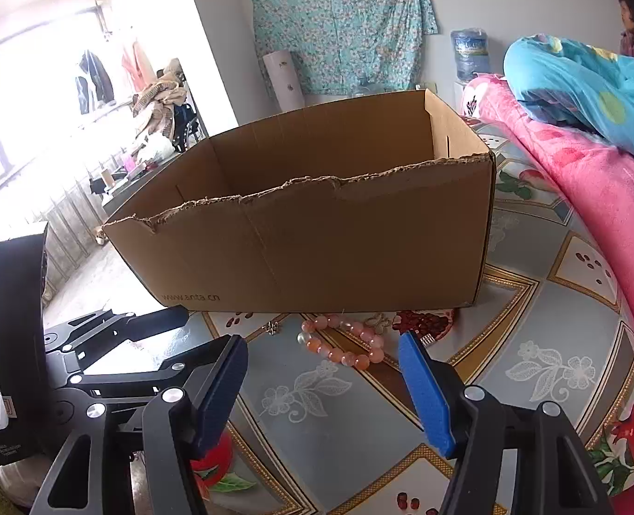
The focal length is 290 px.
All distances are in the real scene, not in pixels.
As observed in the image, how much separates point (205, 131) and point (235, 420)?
2379mm

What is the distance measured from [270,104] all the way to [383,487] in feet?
7.87

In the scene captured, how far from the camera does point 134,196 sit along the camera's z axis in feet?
0.81

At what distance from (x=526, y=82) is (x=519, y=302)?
0.39 meters

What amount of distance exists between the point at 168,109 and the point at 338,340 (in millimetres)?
2231

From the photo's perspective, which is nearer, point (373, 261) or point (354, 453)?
point (354, 453)

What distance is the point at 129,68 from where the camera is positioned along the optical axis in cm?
164.2

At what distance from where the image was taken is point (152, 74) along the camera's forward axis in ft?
6.16

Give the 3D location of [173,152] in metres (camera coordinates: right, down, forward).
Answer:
(-0.903, -0.670, 1.563)

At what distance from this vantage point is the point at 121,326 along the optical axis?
0.17 metres

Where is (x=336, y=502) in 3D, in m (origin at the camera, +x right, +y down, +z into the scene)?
(0.010, 0.132, 0.112)

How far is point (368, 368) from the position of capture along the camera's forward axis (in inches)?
6.86

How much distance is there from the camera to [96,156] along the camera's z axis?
1.94 m

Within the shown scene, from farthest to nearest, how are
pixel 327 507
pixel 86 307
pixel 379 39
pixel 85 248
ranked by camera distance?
pixel 85 248, pixel 379 39, pixel 86 307, pixel 327 507

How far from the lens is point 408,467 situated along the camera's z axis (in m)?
0.12

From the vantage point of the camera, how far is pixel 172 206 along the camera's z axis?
299 millimetres

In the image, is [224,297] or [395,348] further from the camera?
[224,297]

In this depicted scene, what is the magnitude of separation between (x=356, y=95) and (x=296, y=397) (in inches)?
79.99

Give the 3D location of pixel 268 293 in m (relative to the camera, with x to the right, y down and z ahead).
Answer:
(-0.037, 0.027, 0.216)

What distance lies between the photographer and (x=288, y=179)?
1.277 ft

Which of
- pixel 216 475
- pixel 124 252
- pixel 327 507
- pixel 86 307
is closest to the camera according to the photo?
pixel 327 507

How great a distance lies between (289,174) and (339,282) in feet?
0.78

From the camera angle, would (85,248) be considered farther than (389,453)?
Yes
